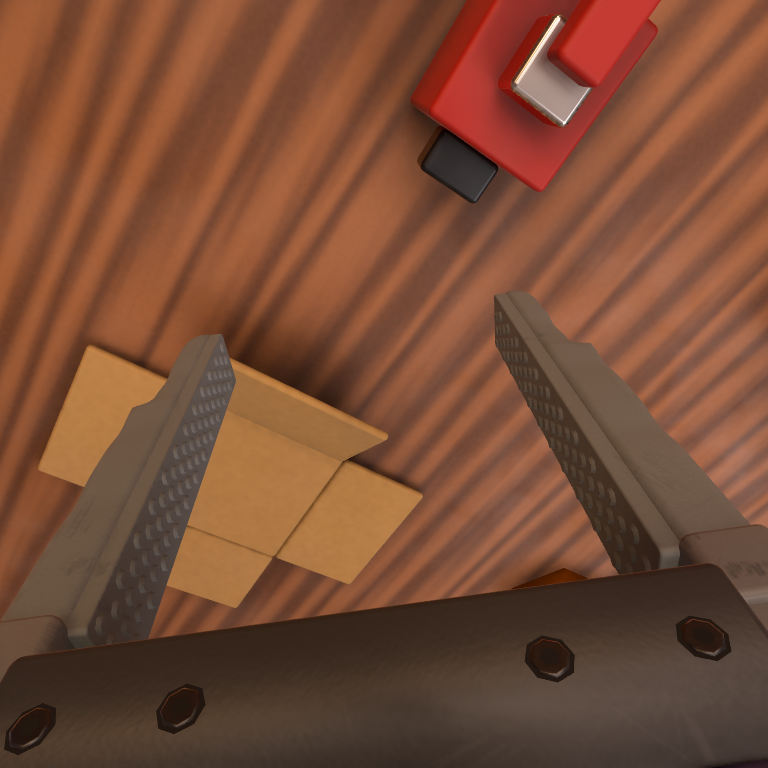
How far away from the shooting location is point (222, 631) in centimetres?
6.2

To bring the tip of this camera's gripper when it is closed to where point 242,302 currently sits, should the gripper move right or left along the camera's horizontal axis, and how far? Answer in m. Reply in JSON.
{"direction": "left", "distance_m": 0.055}

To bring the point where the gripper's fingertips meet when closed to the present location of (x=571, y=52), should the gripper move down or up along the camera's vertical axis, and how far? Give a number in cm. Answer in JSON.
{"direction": "up", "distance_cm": 6.4}

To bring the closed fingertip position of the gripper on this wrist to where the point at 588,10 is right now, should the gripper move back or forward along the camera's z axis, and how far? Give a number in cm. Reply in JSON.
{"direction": "back", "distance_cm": 4.1}

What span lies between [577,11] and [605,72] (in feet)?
0.051

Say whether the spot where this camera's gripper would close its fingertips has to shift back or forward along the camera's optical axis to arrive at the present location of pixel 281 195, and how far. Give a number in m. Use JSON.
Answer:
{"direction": "forward", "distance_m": 0.053}

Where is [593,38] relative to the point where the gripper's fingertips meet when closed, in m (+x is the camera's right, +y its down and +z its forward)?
(0.056, -0.067, -0.039)

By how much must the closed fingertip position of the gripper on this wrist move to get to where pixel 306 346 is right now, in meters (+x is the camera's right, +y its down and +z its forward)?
(-0.029, -0.003, 0.087)

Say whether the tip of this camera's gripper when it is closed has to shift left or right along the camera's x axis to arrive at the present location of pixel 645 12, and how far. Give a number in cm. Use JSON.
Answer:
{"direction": "right", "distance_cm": 6.7}

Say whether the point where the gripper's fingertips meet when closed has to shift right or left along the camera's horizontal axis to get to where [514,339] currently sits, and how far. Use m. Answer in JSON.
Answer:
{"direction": "right", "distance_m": 0.040}

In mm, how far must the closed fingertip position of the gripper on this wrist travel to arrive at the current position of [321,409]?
72

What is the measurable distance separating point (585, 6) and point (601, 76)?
0.050 ft

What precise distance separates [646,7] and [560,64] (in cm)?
2.1

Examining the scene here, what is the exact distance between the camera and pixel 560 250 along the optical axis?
0.239 metres

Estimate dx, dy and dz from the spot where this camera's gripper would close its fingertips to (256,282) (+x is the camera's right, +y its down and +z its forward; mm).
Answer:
(-48, -30, 70)

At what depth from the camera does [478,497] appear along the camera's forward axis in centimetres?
30.8

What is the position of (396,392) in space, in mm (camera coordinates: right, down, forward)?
(6, 4, 270)

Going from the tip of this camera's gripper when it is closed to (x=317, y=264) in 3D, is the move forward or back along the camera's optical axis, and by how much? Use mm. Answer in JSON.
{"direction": "forward", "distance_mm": 68}

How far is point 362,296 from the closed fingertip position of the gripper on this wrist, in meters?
0.080

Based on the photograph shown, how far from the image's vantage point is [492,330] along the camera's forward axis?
0.257m
